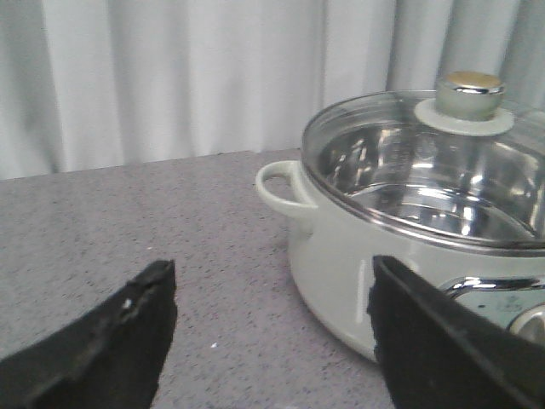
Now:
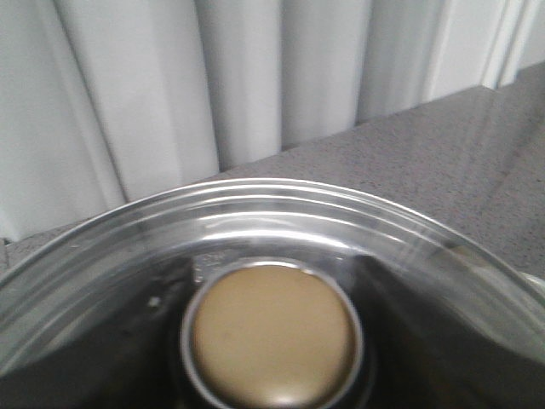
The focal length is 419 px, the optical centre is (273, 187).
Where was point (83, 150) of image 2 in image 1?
[311, 110]
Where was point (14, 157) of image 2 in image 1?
[278, 107]
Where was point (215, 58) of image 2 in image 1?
[392, 66]
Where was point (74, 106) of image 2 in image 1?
[314, 82]
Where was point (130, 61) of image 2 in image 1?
[348, 60]
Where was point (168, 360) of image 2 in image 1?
on the gripper
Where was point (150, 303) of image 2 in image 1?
on the gripper
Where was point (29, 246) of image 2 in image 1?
[273, 161]
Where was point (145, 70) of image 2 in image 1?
[354, 66]
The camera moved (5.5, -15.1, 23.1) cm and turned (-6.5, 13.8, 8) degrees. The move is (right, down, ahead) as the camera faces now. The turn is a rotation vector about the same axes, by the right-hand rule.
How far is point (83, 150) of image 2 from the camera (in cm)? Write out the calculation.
Same point in image 1: (311, 110)
Lens distortion: small
Without the rotation = (311, 110) rotated by (6.5, -13.8, -8) degrees = (194, 61)
Parallax in x = 194 - 83 = 111 px
Pixels from centre = 194 - 273 = -79 px
Depth = (focal length * move right - pixels from centre * move ahead) / parallax = (419 * 5.5 - (-79) * 23.1) / 111 = (2304.5 - (-1824.9)) / 111 = 4129.4 / 111 = 37.2 cm
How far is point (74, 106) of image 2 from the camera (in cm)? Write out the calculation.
Same point in image 1: (314, 82)
Lens distortion: small
Without the rotation = (314, 82) rotated by (6.5, -13.8, -8) degrees = (193, 31)
Parallax in x = 193 - 74 = 119 px
Pixels from centre = 193 - 273 = -80 px
Depth = (focal length * move right - pixels from centre * move ahead) / parallax = (419 * 5.5 - (-80) * 23.1) / 119 = (2304.5 - (-1848)) / 119 = 4152.5 / 119 = 34.9 cm
